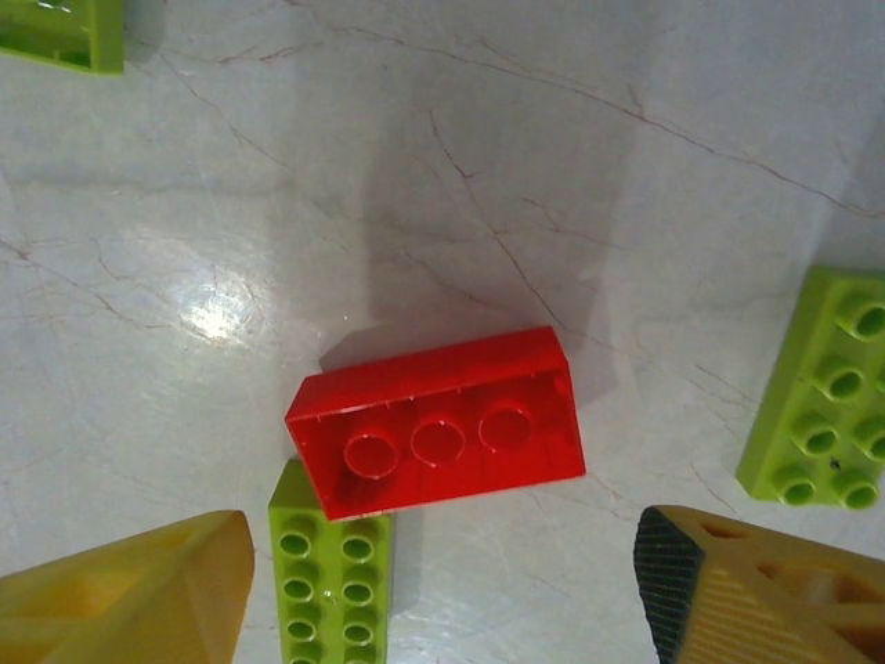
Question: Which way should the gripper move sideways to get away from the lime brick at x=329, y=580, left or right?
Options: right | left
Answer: right

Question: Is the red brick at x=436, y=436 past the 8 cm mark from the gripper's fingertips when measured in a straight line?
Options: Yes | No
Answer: No

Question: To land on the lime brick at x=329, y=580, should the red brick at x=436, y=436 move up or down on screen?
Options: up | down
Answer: down

